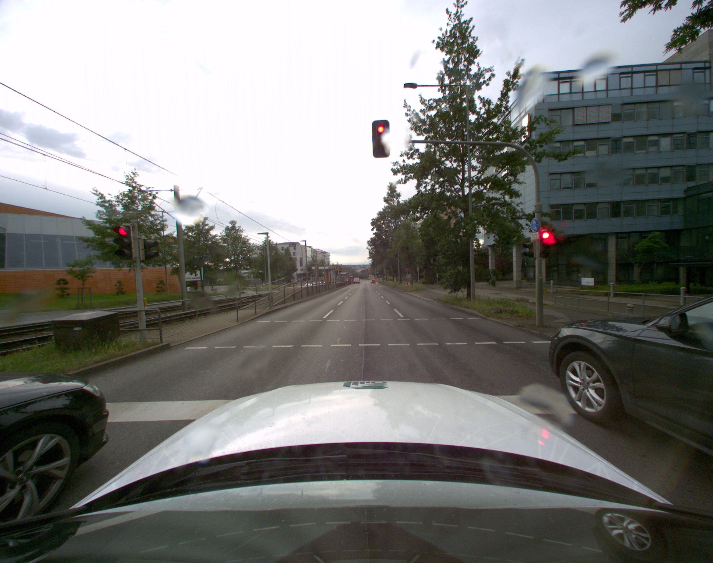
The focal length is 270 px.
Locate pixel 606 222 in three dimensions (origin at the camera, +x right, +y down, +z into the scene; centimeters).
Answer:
(2658, -614, 2890)

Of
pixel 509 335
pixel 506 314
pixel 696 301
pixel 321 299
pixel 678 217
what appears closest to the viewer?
pixel 696 301

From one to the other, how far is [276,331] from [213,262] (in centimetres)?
3878

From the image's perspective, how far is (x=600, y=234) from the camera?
106 feet

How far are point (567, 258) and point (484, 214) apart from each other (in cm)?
2890

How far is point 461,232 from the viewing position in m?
17.0

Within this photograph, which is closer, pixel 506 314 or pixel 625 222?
pixel 506 314

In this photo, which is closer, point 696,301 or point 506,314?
point 696,301

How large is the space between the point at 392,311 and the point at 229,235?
158 feet

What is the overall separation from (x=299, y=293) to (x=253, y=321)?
36.6ft

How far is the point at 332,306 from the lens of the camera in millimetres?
16433

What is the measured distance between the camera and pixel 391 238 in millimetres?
43023

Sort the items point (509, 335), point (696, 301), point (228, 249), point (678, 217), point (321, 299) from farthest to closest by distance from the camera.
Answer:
point (228, 249) > point (678, 217) > point (321, 299) > point (509, 335) > point (696, 301)

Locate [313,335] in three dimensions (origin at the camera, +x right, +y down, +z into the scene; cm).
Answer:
(-140, 158, 776)

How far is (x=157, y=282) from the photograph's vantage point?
4610cm

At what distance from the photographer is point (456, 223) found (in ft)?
51.2

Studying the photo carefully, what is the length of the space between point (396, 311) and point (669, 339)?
10990 mm

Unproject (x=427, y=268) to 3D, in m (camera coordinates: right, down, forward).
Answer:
(12.25, -2.04, 49.27)

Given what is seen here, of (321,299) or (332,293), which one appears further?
(332,293)

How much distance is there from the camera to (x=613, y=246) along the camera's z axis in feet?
96.2

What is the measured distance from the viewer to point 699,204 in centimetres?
2721

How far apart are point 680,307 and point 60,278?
54.4 m

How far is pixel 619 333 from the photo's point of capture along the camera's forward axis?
99.8 inches
